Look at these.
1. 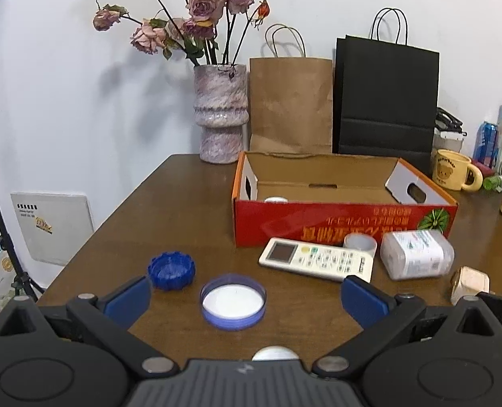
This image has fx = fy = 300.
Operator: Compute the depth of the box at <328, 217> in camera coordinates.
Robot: 37.1 cm.
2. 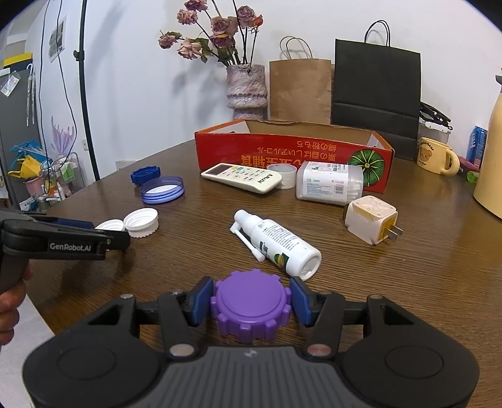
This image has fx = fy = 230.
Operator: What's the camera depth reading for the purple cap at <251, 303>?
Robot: 11.9 cm.
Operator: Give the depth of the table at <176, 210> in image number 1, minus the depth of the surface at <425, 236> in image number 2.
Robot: 27.4 cm.
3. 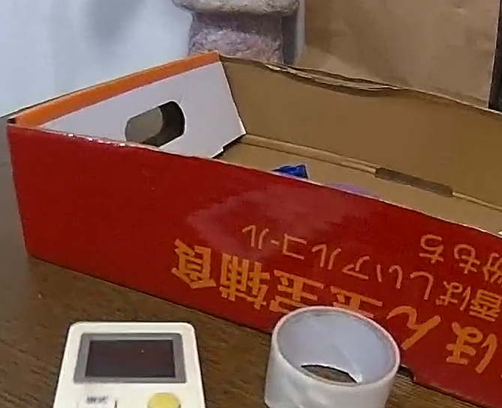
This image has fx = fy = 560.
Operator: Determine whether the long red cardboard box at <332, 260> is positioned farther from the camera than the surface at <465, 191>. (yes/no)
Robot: No.
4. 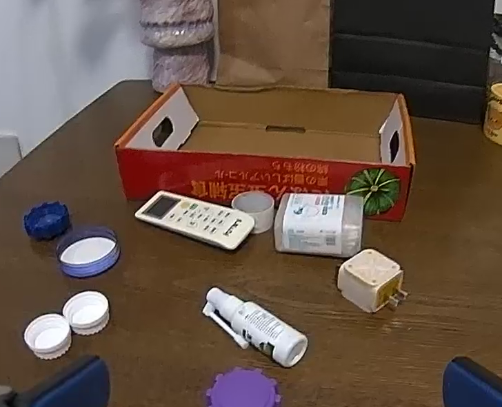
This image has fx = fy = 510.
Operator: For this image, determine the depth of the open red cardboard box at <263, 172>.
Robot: 54.2 cm.
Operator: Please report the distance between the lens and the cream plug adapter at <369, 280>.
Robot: 41.9 cm.
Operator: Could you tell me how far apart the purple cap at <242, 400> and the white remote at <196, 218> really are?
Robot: 22.8 cm.
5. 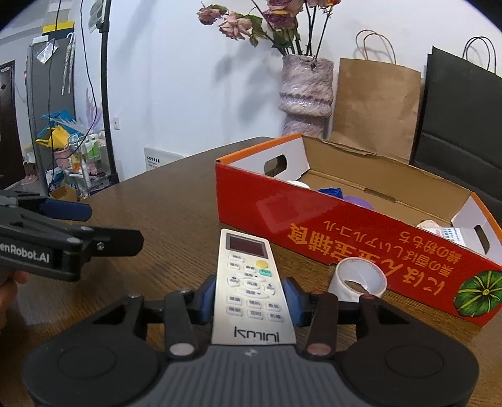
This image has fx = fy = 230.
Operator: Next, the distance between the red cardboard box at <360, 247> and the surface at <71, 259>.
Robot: 19.4 cm.
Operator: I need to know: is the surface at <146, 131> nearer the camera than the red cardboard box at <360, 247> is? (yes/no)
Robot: No.
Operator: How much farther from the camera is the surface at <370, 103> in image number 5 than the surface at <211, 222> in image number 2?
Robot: 16.6 cm.
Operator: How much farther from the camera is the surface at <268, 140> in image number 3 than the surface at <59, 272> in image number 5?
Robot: 36.2 cm.
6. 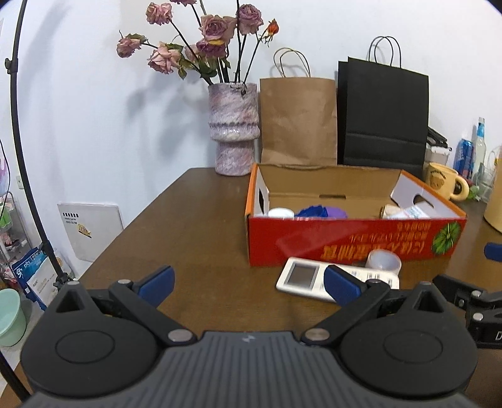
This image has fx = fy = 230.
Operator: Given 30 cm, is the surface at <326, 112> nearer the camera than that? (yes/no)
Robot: No.
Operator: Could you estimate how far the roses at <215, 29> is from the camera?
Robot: 36.1 cm.
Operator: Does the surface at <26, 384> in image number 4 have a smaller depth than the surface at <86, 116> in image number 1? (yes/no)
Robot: Yes.
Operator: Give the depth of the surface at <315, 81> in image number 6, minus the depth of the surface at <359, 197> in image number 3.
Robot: 34.4 cm.
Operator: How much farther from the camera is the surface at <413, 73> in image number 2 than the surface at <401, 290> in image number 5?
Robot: 23.3 cm.
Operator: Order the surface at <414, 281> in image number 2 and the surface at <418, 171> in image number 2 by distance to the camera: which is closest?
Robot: The surface at <414, 281> in image number 2.
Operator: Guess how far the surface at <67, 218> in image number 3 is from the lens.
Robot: 24.0 cm.
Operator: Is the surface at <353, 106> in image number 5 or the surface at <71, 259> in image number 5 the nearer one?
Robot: The surface at <71, 259> in image number 5.
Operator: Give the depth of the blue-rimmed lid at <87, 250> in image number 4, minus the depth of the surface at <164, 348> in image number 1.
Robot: 26.7 cm.
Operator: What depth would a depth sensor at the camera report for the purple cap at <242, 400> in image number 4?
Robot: 33.8 cm.
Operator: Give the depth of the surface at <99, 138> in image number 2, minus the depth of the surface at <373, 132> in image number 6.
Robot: 67.0 cm.
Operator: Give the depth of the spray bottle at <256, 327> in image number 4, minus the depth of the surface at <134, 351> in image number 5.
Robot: 33.7 cm.
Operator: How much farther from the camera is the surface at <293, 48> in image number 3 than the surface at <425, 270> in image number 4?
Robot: 16.8 cm.
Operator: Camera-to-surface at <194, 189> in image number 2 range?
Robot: 34.0 cm.
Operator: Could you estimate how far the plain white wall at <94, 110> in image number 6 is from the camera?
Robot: 66.4 cm.
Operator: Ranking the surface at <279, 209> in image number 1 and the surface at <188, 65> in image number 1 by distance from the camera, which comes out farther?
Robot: The surface at <188, 65> in image number 1.
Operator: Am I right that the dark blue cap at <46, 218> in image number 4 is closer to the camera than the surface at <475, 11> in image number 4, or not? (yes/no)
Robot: Yes.
